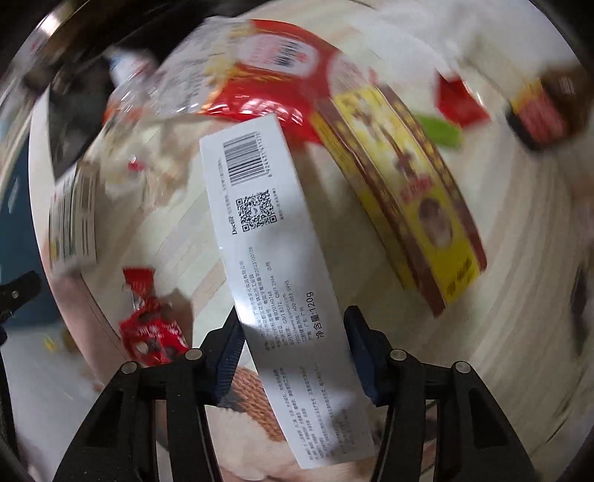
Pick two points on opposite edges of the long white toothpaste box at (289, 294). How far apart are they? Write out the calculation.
Physical size ≈ 4.2 cm
Edge pixels: (236, 311), (331, 281)
Apparent size = sqrt((331 - 236)^2 + (311 - 281)^2) = 100 px
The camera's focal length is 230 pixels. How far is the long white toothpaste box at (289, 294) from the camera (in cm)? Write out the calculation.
Depth = focal length * physical size / apparent size = 230 * 4.2 / 100 = 9.7 cm
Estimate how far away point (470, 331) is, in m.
0.123
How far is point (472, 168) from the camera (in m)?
0.113
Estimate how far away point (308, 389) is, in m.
0.089
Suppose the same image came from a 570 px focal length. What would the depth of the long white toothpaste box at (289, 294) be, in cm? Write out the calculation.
Depth = focal length * physical size / apparent size = 570 * 4.2 / 100 = 23.9 cm
